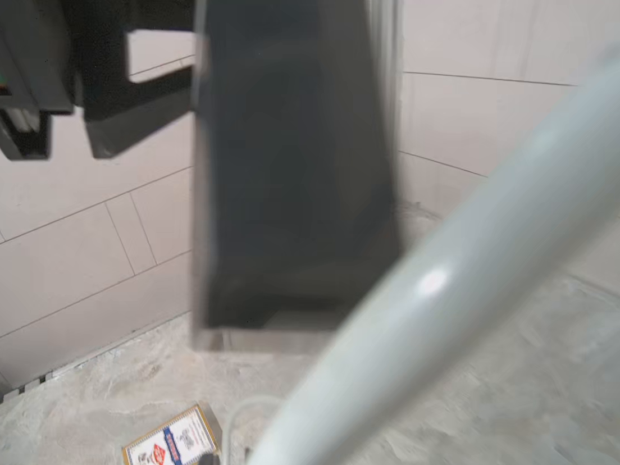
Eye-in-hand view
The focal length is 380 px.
Prompt: Between the spot at pixel (x=390, y=41) and the spot at pixel (x=18, y=414), what's closest to the camera?
A) the spot at pixel (x=390, y=41)
B) the spot at pixel (x=18, y=414)
Response: B)

Prompt: please estimate depth for the spot at pixel (x=500, y=21)
A) 87 cm
B) 149 cm
C) 50 cm
Response: C)

Prompt: Need the closer of the spot at pixel (x=164, y=417) and the spot at pixel (x=469, y=109) to the camera.
A) the spot at pixel (x=469, y=109)
B) the spot at pixel (x=164, y=417)
Response: B)

